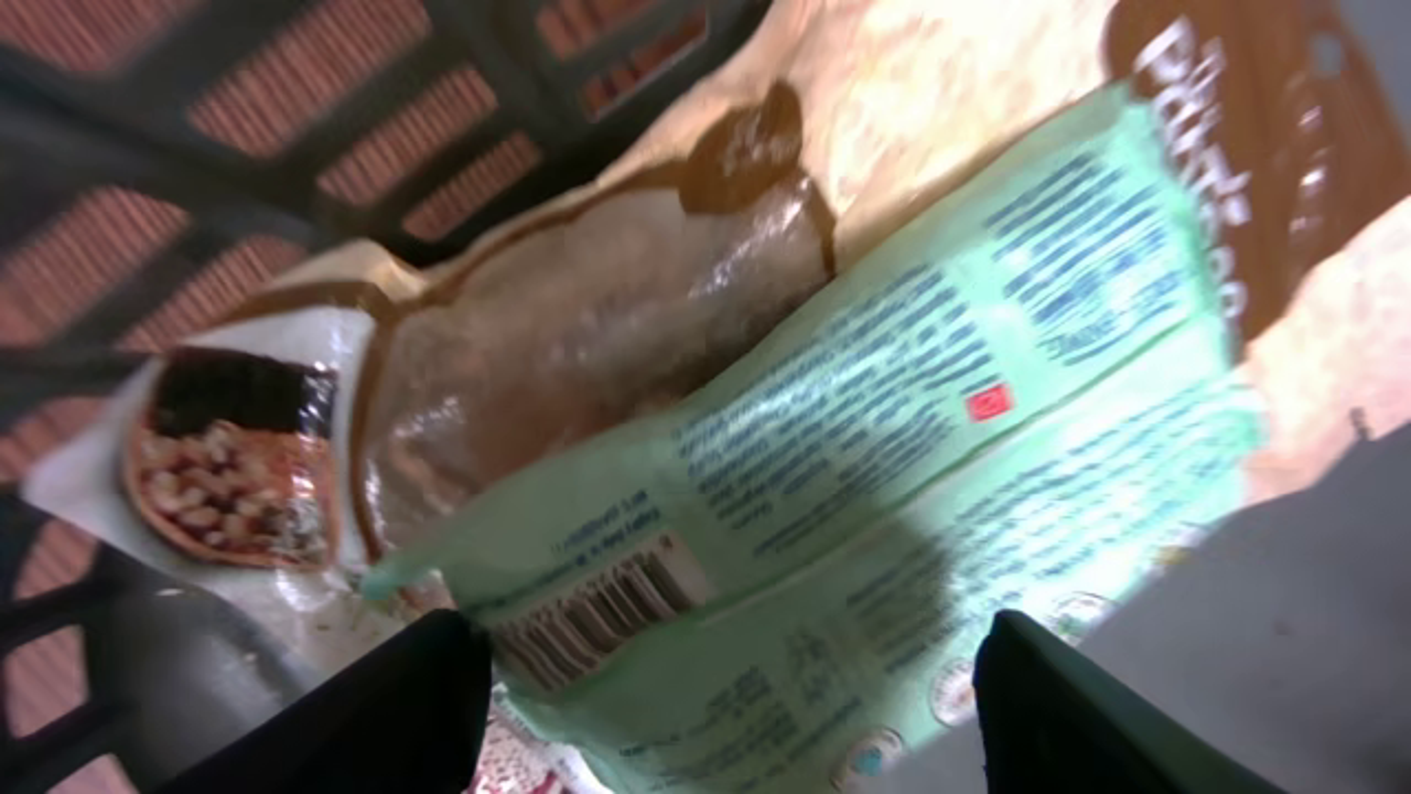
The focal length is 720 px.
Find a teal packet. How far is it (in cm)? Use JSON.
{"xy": [737, 574], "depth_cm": 9.3}
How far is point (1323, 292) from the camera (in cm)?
13.7
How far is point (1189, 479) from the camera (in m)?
0.108
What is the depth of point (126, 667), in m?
0.144
